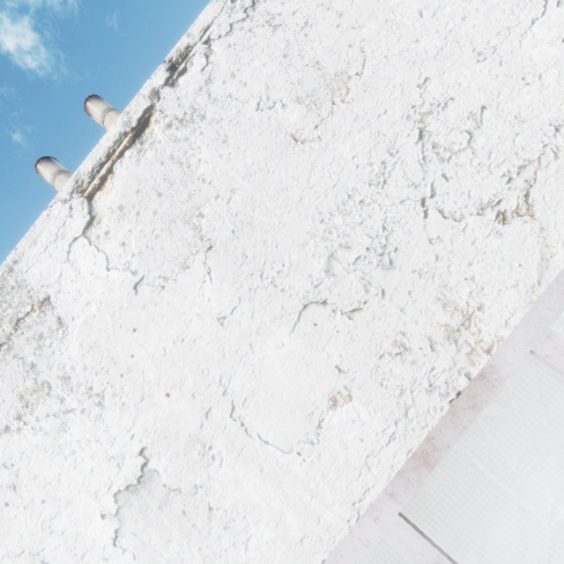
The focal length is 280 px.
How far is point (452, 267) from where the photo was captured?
1.61 metres

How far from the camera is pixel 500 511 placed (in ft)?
20.8

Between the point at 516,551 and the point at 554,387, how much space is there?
3.31m

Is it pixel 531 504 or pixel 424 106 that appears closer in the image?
pixel 424 106

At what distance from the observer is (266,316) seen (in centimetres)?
172

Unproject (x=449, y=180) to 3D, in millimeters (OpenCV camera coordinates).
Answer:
(988, -599, 1660)

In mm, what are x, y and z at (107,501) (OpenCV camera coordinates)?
(-1073, 1356, 1739)

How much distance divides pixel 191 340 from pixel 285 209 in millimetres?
1013

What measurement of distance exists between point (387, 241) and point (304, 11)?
5.37 feet

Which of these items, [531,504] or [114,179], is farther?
[531,504]

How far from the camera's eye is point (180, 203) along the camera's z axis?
1.86m

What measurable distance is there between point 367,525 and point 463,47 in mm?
2874

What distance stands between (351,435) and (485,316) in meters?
1.00

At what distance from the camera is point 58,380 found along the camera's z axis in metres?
1.85

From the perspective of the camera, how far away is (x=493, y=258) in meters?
1.59

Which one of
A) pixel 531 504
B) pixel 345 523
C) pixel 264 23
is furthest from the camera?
pixel 531 504

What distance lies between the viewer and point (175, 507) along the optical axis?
1.68 metres

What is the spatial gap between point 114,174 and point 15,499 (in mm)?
2211

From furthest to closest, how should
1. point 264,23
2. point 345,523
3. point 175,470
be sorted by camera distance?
point 264,23, point 175,470, point 345,523

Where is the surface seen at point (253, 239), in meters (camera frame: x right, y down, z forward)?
(-0.18, -0.27, 1.78)

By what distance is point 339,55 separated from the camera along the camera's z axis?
182cm

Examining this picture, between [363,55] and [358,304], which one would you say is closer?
[358,304]

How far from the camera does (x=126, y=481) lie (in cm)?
174
